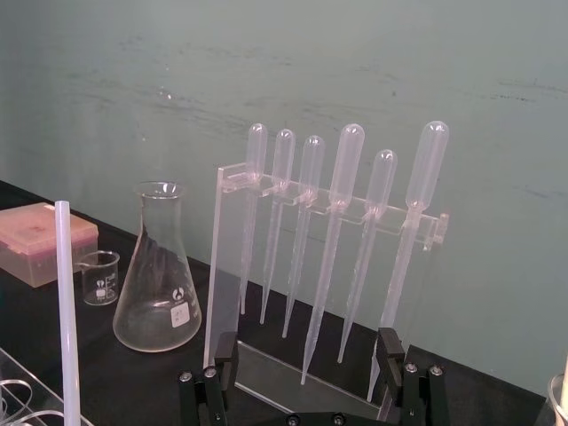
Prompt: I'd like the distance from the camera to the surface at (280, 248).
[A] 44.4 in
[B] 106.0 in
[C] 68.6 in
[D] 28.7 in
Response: D

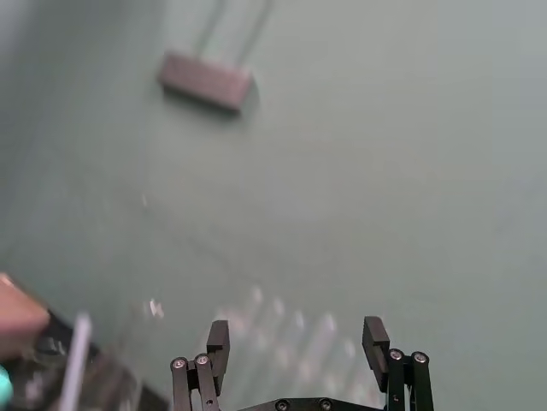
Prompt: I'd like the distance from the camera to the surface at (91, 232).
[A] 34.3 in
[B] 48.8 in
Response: A

